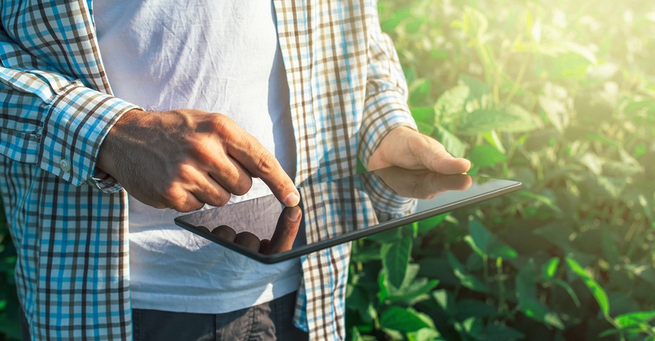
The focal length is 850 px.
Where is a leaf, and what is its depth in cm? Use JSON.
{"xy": [485, 122], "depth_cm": 81.3}
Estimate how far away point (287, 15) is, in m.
0.673
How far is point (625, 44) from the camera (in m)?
1.116
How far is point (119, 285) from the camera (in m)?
0.638
